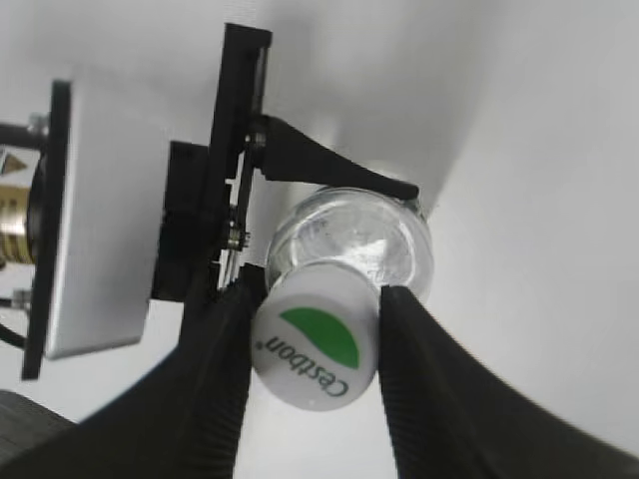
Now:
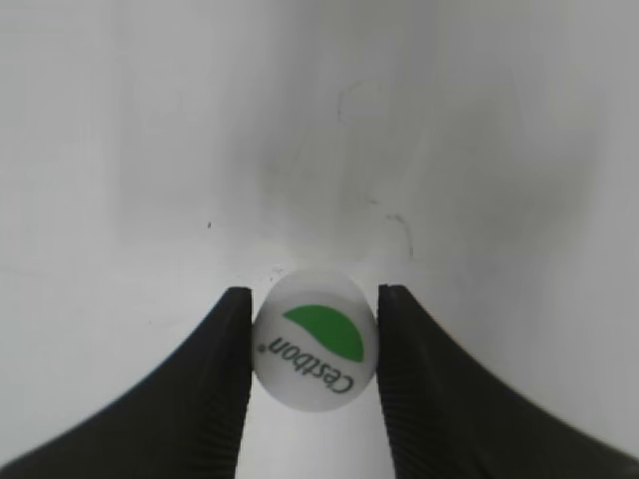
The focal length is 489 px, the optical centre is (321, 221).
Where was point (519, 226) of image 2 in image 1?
out of view
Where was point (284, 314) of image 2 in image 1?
moved
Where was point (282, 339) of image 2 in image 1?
moved
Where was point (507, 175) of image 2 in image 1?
out of view
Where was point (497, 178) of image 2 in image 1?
out of view
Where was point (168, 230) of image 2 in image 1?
out of view
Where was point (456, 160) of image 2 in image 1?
out of view
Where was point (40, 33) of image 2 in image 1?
out of view
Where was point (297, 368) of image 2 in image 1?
moved
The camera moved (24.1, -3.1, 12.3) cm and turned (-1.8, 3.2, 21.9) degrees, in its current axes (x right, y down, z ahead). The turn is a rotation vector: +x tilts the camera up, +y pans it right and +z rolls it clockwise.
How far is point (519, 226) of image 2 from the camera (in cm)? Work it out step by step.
Match in image 1: out of view, so can't triangulate
Depth by eye ~ 15.0 cm
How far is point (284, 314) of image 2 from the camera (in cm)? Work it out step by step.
Match in image 1: it moved, so can't triangulate
Depth by eye ~ 11.3 cm
